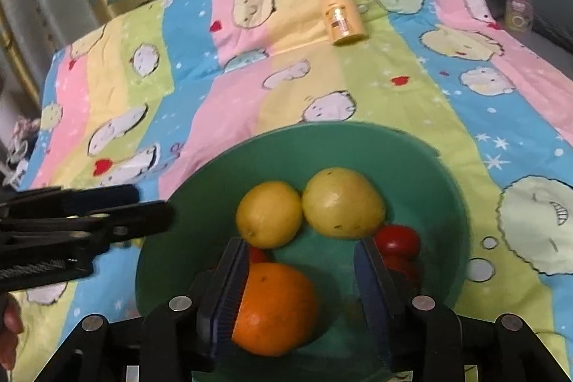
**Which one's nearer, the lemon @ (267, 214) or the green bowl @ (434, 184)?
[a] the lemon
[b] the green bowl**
[b]

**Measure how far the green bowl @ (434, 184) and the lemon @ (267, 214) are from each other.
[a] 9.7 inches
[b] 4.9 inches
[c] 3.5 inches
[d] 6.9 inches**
[b]

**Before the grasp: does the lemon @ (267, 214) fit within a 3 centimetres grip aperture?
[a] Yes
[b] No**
[b]

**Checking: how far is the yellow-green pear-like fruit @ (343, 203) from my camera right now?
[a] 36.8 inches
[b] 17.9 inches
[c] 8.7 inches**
[c]

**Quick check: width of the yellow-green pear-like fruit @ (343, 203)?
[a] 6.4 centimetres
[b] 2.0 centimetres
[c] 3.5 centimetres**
[a]

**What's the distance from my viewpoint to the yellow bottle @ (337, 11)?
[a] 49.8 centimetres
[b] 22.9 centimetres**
[a]

